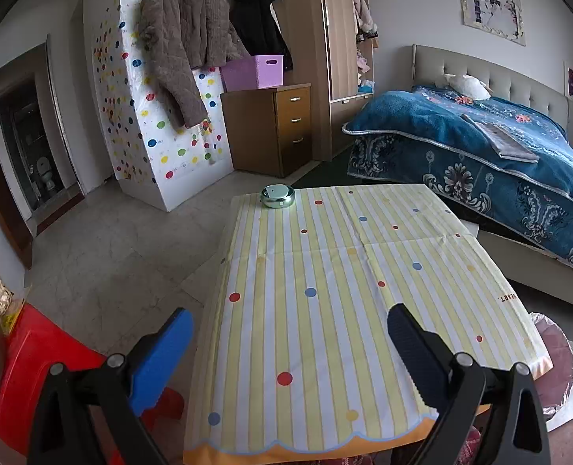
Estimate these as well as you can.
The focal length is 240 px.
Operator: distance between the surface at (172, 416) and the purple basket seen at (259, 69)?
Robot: 162 centimetres
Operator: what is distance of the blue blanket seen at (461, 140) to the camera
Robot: 46 centimetres
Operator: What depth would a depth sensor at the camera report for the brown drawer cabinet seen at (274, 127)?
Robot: 133 centimetres
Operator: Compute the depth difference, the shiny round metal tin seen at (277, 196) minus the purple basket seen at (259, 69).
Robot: -71 centimetres
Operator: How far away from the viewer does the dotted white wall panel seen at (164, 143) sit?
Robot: 118 centimetres
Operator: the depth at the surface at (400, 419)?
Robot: 15 centimetres
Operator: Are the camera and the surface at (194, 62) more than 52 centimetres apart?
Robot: yes
